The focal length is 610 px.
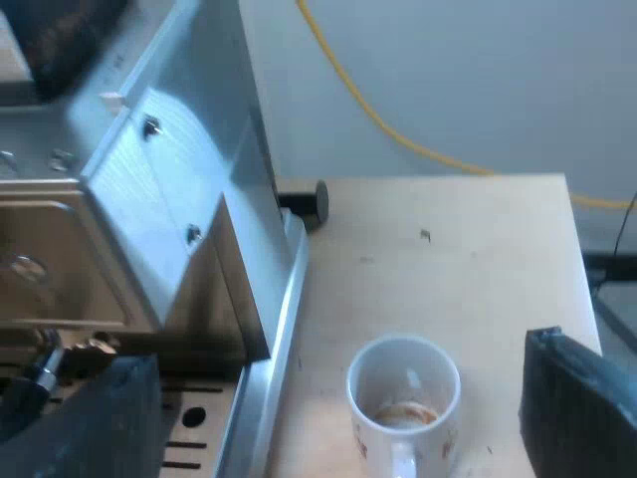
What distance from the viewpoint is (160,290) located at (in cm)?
31.5

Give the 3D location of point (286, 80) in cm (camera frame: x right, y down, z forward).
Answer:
(-8.0, -32.7, 117.2)

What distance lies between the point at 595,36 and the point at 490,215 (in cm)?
56.6

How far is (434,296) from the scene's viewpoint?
0.60 m

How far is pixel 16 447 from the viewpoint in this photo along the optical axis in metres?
0.07

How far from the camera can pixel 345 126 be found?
4.048 feet

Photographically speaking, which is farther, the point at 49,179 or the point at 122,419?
the point at 49,179

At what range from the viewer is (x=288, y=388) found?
547mm

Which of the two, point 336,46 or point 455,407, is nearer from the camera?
point 455,407

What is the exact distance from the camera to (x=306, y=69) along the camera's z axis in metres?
1.16

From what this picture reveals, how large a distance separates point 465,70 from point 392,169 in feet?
0.86

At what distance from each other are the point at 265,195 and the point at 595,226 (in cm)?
101.8

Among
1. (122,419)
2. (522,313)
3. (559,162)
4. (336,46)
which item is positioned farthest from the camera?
(559,162)

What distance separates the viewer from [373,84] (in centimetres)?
116.1

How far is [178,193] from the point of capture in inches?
13.18

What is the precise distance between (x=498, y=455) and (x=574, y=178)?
89.8 cm

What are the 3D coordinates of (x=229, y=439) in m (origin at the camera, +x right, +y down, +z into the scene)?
(-0.073, 0.142, 0.456)

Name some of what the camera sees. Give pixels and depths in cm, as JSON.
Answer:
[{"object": "small dark knob", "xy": [311, 201], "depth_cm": 66.2}, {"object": "white mug", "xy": [403, 398], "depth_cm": 48.9}]
